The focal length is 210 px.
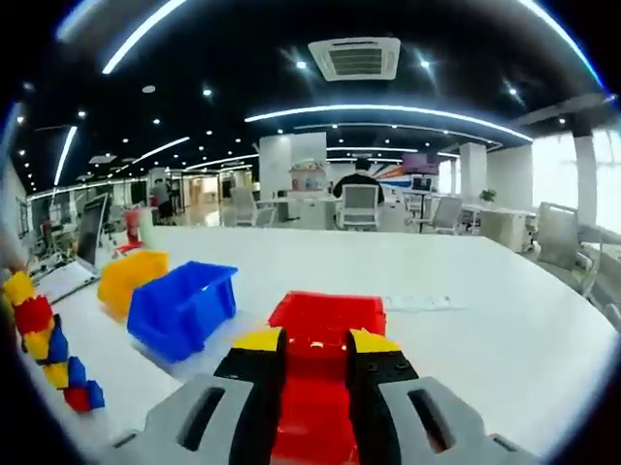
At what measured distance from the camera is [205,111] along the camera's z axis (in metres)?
2.96

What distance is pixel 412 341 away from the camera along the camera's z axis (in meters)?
0.23

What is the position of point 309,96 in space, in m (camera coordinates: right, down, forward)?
(-0.107, -2.442, 3.021)

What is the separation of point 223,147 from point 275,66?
282.7cm

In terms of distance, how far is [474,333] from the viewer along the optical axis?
0.702ft

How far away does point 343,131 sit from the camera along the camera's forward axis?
15.261ft

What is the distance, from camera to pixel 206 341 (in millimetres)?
231

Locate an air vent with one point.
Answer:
(354,58)

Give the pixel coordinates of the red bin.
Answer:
[327, 318]

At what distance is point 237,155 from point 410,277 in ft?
16.25

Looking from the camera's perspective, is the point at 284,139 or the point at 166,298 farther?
the point at 284,139

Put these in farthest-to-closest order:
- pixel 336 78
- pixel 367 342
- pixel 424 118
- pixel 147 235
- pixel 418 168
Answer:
1. pixel 424 118
2. pixel 418 168
3. pixel 336 78
4. pixel 147 235
5. pixel 367 342

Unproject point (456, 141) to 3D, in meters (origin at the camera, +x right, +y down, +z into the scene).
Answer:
(3.834, -2.511, 4.150)

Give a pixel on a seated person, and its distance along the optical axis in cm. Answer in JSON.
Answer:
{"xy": [361, 178], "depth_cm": 247.3}

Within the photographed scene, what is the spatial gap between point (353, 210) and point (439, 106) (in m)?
2.86

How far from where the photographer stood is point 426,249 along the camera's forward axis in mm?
622

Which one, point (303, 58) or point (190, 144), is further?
point (190, 144)

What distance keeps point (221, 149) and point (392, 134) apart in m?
4.37

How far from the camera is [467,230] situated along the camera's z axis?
10.780 ft

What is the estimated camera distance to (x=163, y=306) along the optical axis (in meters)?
0.25
